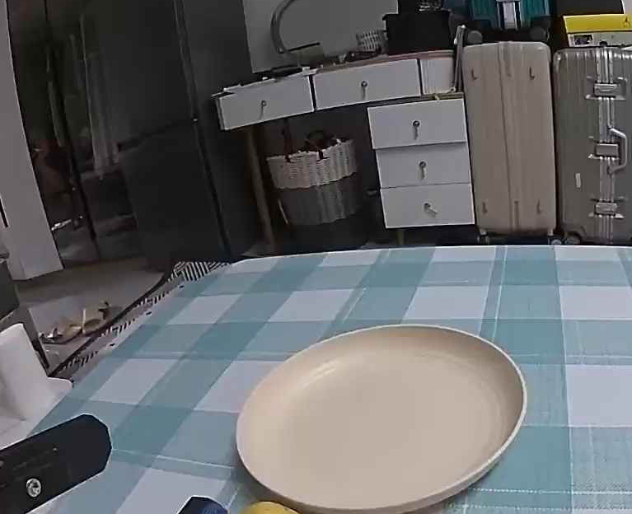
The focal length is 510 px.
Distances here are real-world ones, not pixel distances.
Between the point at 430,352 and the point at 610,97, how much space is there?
144.0 centimetres

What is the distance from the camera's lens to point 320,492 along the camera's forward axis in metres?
0.28

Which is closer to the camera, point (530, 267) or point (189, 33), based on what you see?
point (530, 267)

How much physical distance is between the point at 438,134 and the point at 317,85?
1.571 feet

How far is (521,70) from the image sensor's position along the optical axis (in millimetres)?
1500

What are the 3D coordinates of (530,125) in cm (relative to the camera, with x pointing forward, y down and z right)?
(155.5, -46.7, 68.3)

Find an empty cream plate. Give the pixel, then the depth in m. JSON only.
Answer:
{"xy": [383, 423], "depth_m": 0.331}

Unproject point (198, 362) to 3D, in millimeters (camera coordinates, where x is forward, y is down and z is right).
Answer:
(493, 99, -120)

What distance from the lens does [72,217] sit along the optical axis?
270.2cm

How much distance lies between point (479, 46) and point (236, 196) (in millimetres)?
1186

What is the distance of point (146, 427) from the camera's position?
40.6 centimetres

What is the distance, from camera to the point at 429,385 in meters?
0.36

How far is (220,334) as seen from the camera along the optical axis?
0.54m

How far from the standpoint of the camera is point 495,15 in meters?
1.52

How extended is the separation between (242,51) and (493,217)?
1.42 meters

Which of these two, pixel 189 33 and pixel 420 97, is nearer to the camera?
pixel 420 97

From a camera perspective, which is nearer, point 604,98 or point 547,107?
point 604,98

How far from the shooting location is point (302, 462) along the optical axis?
1.030ft
